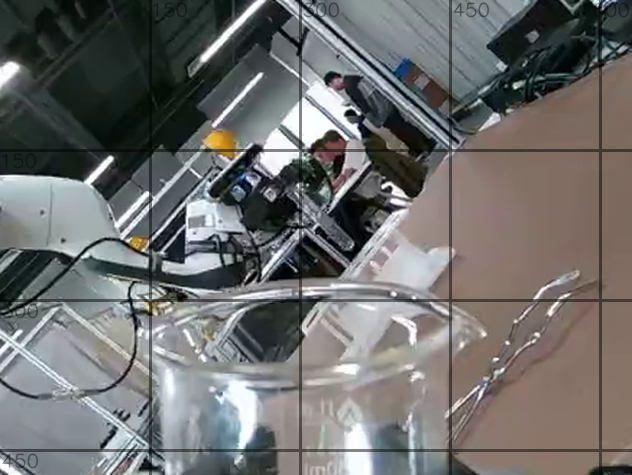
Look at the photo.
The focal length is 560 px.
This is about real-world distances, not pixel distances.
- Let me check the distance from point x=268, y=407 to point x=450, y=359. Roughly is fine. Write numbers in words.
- four centimetres
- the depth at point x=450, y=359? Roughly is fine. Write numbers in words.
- eleven centimetres
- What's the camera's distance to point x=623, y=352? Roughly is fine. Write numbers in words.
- thirty-four centimetres
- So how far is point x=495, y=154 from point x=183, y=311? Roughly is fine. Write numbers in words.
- ninety-two centimetres
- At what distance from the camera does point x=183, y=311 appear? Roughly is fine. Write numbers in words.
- fourteen centimetres
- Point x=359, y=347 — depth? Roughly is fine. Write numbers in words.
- fifteen centimetres
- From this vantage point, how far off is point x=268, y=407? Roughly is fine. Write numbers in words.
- ten centimetres
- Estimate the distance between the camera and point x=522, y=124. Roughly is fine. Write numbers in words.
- ninety-six centimetres
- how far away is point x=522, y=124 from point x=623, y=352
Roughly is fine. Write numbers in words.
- sixty-nine centimetres
